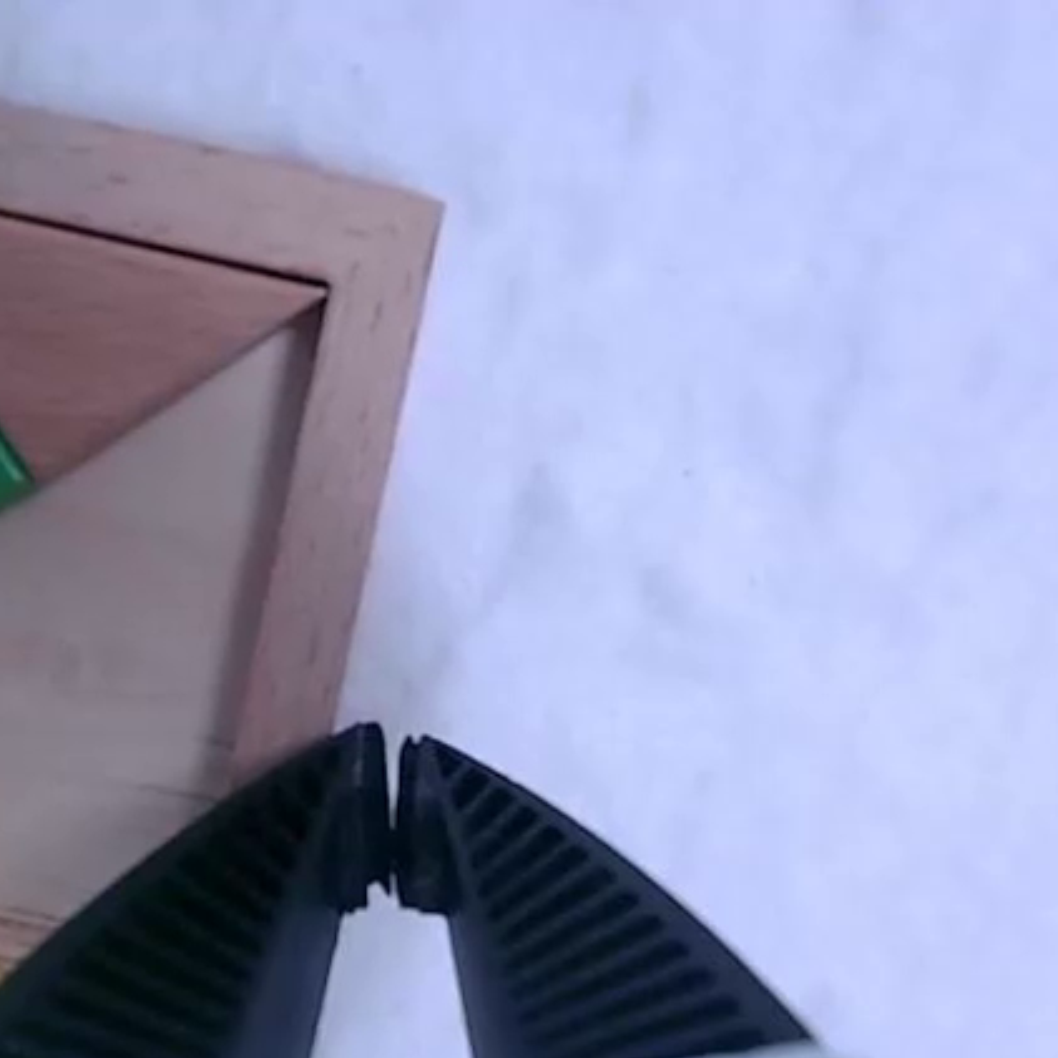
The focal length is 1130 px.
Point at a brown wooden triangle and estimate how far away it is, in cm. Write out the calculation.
Position in the image: (89, 315)
Edges: (24, 462), (76, 231)
Apparent size = √((76 - 24)² + (462 - 231)²) = 237 px
Real size ≈ 2.4 cm
Distance from the camera = focal length · real size / apparent size = 1130 · 2.4 / 237 = 11.4 cm
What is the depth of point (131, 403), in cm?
11.9
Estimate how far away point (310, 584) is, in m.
0.124
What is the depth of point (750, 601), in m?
0.133
